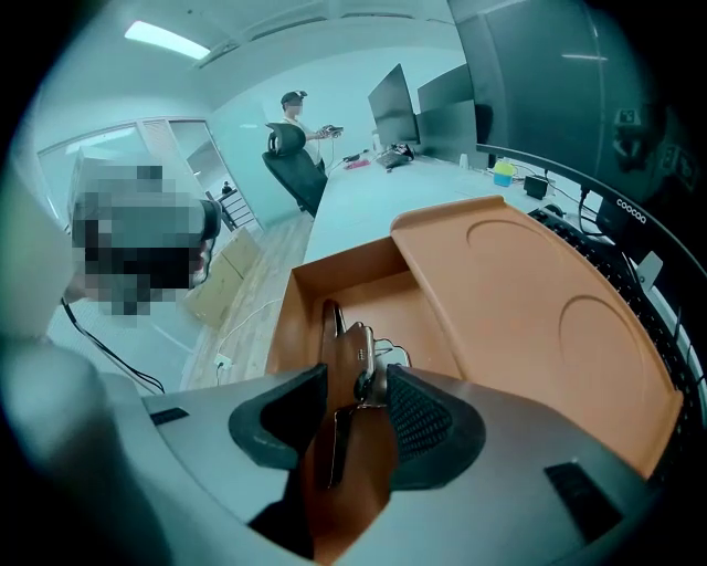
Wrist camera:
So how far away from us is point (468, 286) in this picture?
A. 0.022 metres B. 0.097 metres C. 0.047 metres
B.
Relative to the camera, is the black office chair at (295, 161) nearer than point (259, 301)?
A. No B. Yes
B.
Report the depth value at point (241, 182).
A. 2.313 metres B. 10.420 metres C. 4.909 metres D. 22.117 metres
A.
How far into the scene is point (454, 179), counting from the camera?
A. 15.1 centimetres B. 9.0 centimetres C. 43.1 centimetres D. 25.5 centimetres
C.
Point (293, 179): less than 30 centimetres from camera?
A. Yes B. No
B.
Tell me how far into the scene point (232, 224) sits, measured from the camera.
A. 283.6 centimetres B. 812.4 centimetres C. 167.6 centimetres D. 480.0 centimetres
A.
